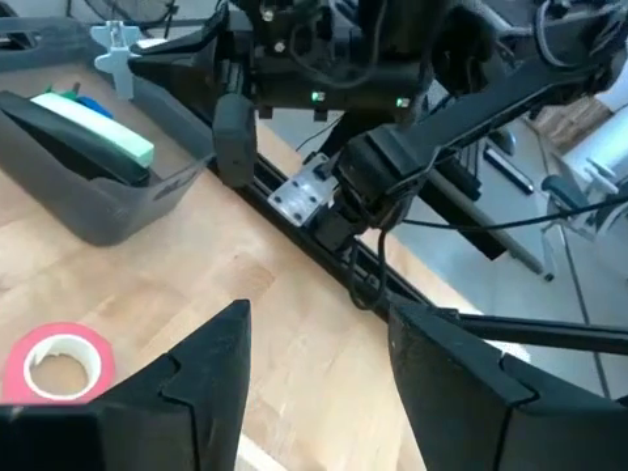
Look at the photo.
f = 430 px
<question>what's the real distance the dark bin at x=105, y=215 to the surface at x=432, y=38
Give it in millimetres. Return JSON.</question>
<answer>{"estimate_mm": 264}</answer>
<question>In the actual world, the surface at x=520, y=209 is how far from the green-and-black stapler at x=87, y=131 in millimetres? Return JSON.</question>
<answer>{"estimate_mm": 807}</answer>
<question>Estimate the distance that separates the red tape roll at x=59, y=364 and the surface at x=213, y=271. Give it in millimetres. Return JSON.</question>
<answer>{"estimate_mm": 164}</answer>
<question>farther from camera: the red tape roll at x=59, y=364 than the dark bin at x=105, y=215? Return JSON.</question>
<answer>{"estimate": false}</answer>
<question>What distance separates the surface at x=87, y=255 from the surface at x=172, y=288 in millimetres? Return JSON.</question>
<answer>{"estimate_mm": 74}</answer>
